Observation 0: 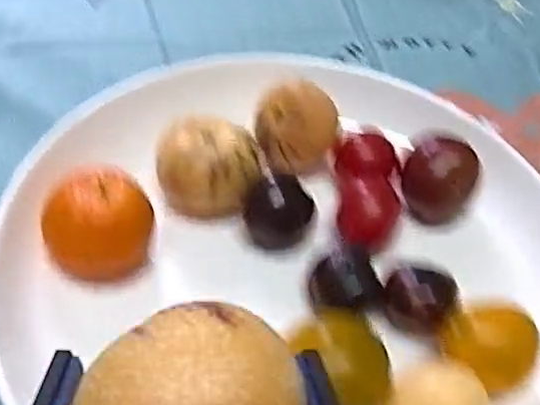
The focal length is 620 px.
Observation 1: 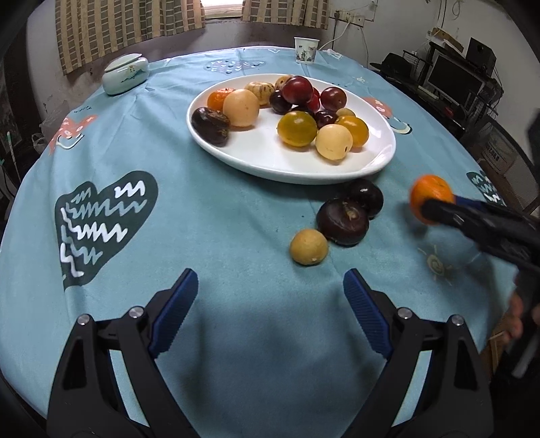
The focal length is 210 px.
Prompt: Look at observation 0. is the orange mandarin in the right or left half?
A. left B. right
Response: A

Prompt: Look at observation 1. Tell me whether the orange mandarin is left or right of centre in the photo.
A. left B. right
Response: B

